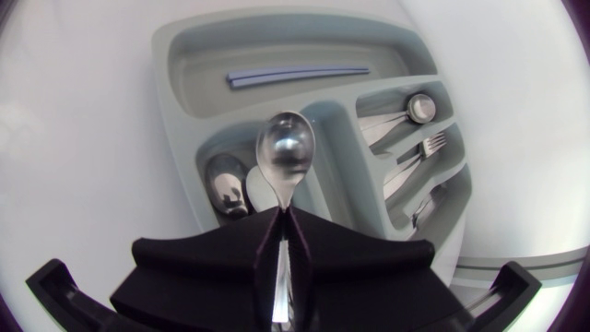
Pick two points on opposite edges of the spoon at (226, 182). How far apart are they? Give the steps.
Real size ≈ 4.4 cm
Endpoints: (223, 154), (230, 216)
Apparent size = √((230 - 223)² + (216 - 154)²) = 62 px
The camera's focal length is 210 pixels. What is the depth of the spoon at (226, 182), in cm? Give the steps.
Distance = focal length × real size / apparent size = 210 × 4.4 / 62 = 14.9 cm
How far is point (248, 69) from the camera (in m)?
0.168
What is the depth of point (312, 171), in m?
0.131
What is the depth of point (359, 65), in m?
0.232
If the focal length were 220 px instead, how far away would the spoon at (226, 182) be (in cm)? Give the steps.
Distance = focal length × real size / apparent size = 220 × 4.4 / 62 = 15.6 cm
